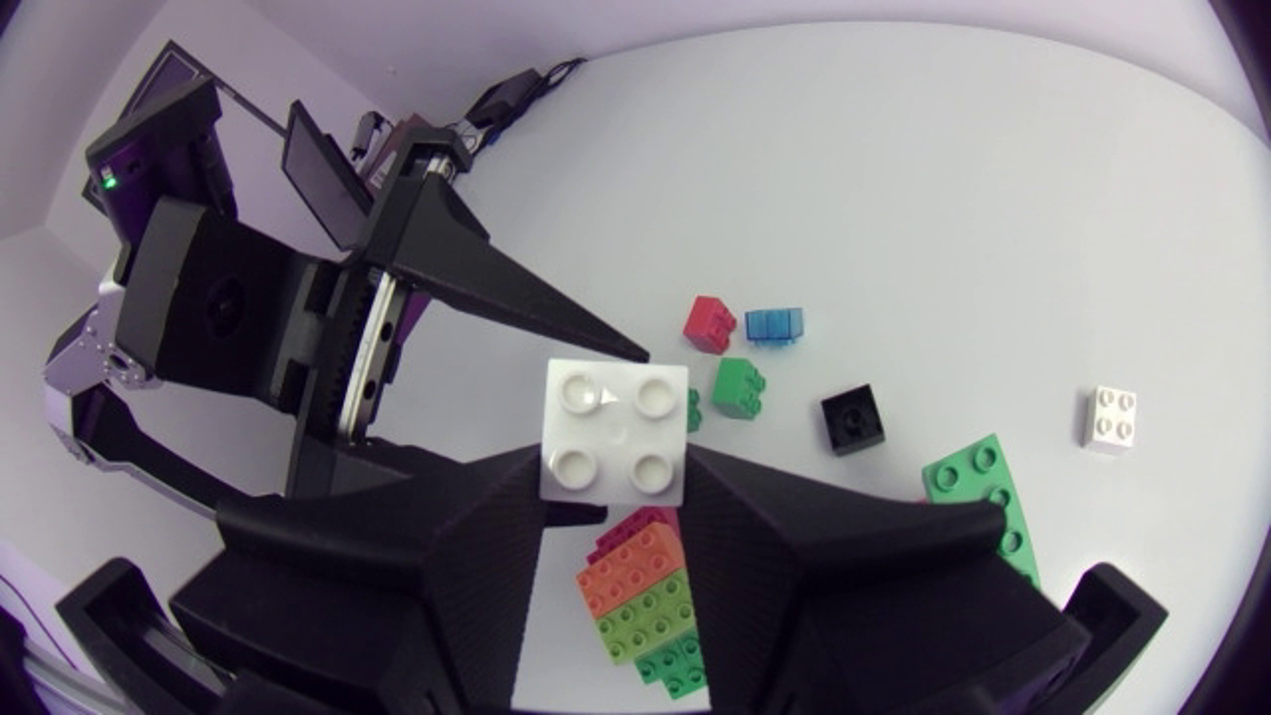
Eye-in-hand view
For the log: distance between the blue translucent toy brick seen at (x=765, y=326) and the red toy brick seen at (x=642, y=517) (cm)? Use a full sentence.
The distance from the blue translucent toy brick seen at (x=765, y=326) to the red toy brick seen at (x=642, y=517) is 14.4 centimeters.
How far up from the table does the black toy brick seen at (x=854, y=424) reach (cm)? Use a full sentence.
The black toy brick seen at (x=854, y=424) rises 2.1 centimeters from the table.
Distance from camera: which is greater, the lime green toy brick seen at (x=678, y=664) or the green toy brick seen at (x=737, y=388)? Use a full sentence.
Comparing the green toy brick seen at (x=737, y=388) and the lime green toy brick seen at (x=678, y=664), the more distant object is the green toy brick.
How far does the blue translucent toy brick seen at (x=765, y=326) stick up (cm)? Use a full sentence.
In this pose, the height of the blue translucent toy brick seen at (x=765, y=326) is 2.9 centimeters.
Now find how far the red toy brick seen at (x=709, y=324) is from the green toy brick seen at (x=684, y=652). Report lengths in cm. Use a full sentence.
The green toy brick seen at (x=684, y=652) and the red toy brick seen at (x=709, y=324) are 21.1 centimeters apart.
